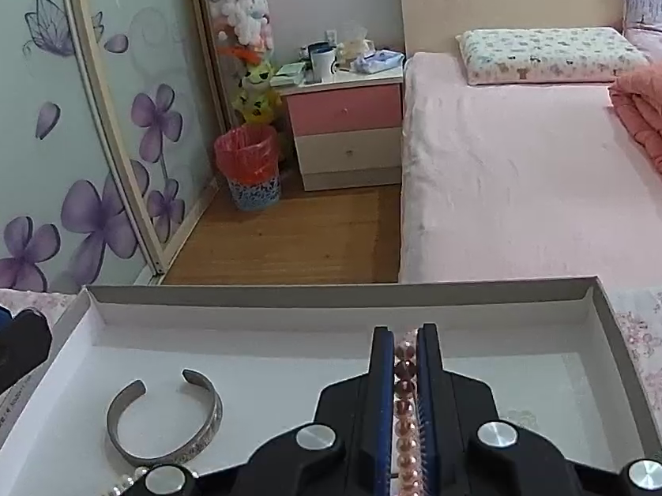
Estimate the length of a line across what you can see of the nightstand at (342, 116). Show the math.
Real size: about 47.1 cm
Endpoints: (339, 70), (347, 187)
Size in pixels = sqrt((347 - 339)^2 + (187 - 70)^2) = 117 px
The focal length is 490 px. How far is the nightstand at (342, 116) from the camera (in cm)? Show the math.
Depth = focal length * real size / size in pixels = 490 * 47.1 / 117 = 197.3 cm
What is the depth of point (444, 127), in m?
1.317
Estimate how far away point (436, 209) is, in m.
0.980
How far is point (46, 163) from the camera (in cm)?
103.9
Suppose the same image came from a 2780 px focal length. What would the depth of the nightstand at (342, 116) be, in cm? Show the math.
Depth = focal length * real size / size in pixels = 2780 * 47.1 / 117 = 1119.1 cm
